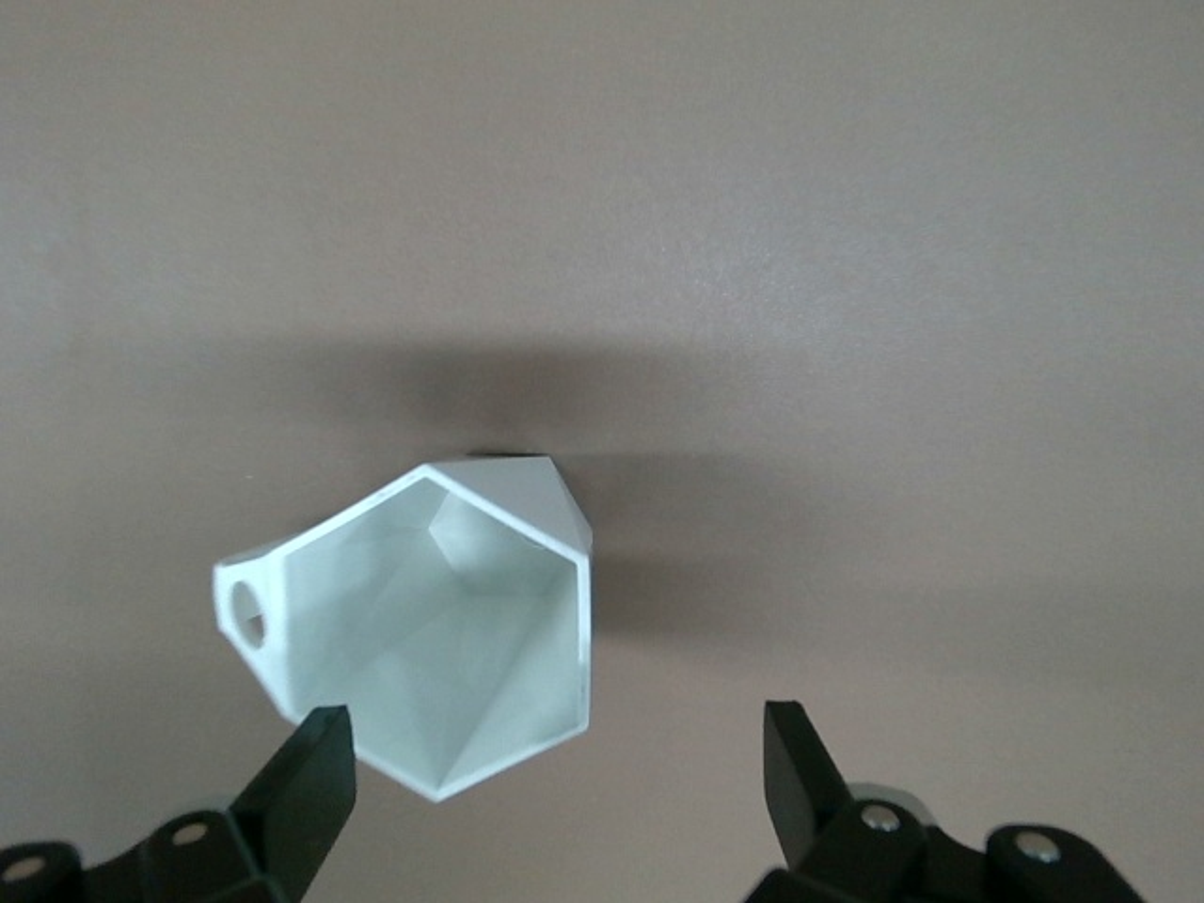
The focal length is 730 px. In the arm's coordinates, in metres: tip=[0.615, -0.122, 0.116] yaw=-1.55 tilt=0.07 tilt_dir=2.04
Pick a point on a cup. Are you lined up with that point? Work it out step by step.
Cup: at (443, 631)
Where the gripper would land: (569, 674)
Gap right in the picture ≈ -0.049 m
Gap up in the picture ≈ -0.012 m (measured parallel to the ground, though from here the point appears above the landing spot)
Picture right, in the arm's axes = (cos(yaw), sin(yaw)) = (cos(-1.55), sin(-1.55)) = (0.021, -1.000)
Picture up, in the arm's axes = (-sin(yaw), cos(yaw)) = (1.000, 0.021)
Move = gap right × picture right + gap up × picture up = -0.049 × (0.021, -1.000) + (-0.012) × (1.000, 0.021) = (-0.013, 0.049) m
Goal = tip + move = (0.615, -0.122) + (-0.013, 0.049) = (0.602, -0.073) m
Length of the move = √((-0.013)² + 0.049²) = 0.051 m
Lined up (within 0.02 m)? 0.051 ≥ 0.02, so no
